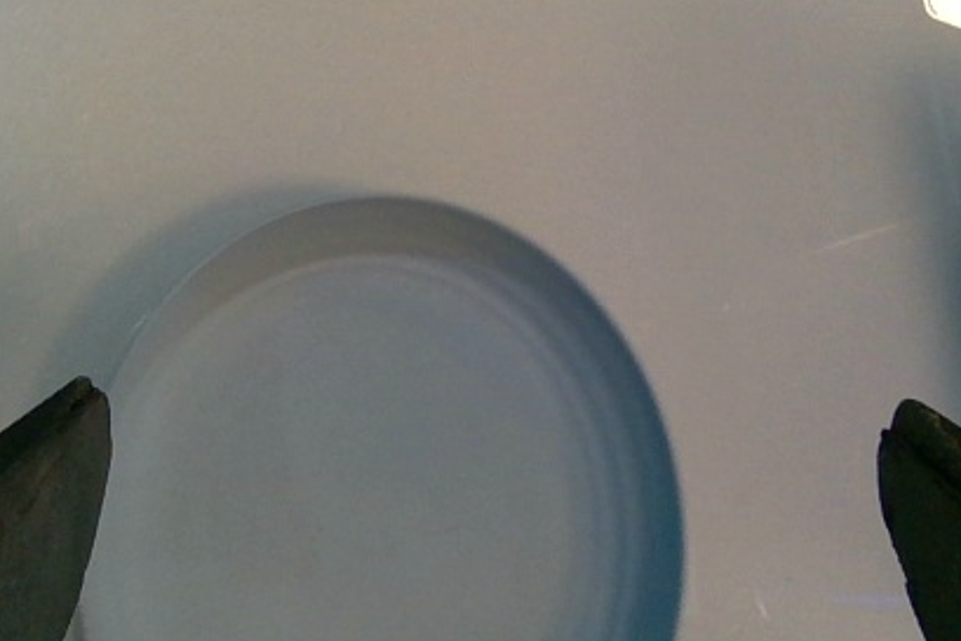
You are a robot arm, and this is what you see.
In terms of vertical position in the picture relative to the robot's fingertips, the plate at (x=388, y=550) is further down.
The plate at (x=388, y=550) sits 20.5cm from the gripper's fingertips.
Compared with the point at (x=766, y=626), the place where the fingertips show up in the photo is higher.
